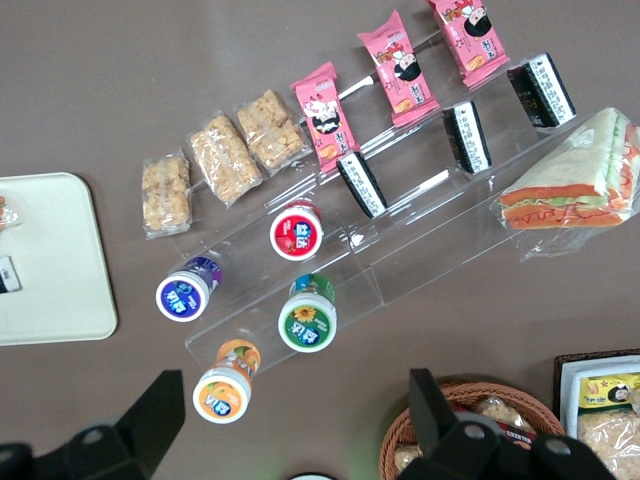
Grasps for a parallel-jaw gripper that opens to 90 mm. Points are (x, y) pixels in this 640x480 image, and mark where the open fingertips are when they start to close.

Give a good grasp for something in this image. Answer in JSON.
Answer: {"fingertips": [[273, 301], [347, 307]]}

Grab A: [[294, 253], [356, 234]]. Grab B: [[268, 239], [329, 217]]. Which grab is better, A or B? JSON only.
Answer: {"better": "B", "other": "finger_hits_object"}

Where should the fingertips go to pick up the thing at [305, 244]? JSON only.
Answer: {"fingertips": [[263, 226], [333, 240]]}

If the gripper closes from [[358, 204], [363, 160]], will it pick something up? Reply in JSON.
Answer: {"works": false, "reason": "too_narrow"}

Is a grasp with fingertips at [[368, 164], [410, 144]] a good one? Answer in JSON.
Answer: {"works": false, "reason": "finger_hits_object"}

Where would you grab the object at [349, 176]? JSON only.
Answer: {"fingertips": [[341, 194], [380, 171]]}

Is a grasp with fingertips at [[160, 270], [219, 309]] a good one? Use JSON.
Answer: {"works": true}

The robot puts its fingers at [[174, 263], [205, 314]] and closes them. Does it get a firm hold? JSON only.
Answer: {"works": true}

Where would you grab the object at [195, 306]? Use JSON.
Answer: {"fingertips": [[166, 267], [213, 311]]}

